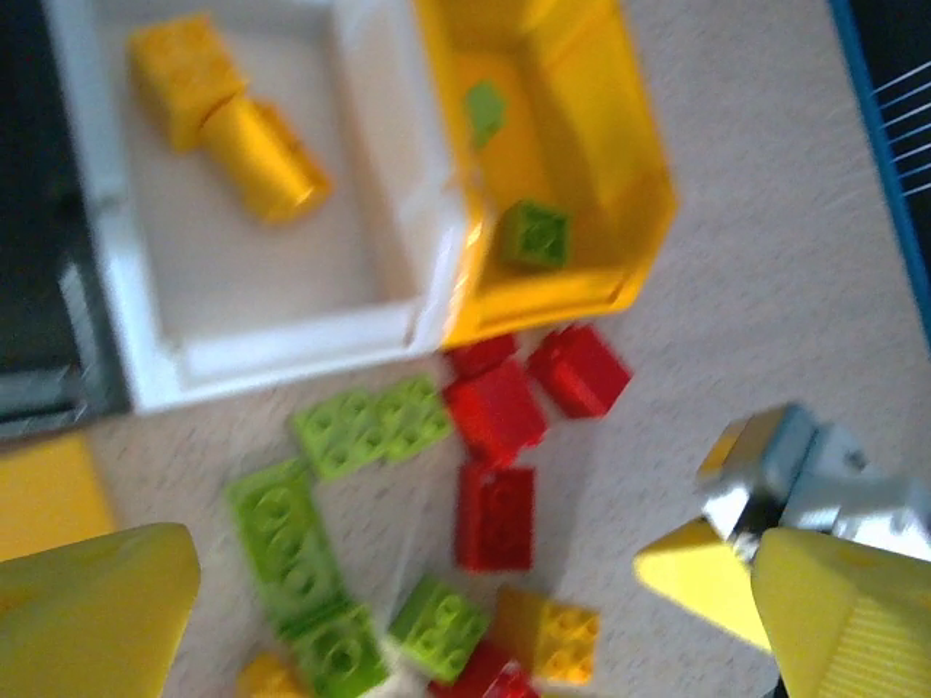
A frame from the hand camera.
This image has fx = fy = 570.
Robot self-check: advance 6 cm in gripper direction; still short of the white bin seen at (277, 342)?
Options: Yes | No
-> Yes
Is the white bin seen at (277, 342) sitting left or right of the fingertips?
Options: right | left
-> left
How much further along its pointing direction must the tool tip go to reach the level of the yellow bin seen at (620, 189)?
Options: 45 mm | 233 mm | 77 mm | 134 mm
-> 233 mm
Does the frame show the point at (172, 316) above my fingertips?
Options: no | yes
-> yes
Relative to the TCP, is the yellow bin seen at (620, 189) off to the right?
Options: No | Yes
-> Yes
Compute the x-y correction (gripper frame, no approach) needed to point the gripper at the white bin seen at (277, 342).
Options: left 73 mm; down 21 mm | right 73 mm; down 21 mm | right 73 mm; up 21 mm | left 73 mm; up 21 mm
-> left 73 mm; down 21 mm
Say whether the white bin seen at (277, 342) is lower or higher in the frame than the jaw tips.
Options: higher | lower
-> higher
